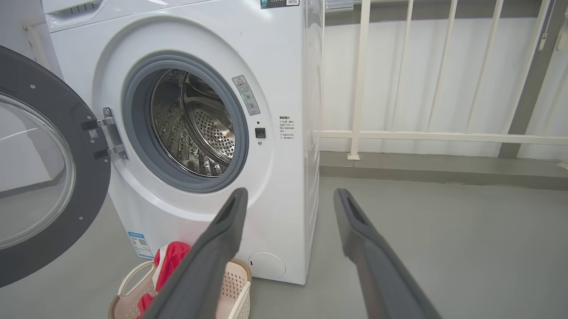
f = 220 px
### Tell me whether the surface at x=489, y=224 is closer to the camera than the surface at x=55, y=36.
nope

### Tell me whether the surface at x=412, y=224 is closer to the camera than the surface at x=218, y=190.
nope

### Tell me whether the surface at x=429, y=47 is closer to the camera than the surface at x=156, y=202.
nope

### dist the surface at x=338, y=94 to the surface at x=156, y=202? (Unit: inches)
43.4 in

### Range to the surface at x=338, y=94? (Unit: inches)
50.5 in

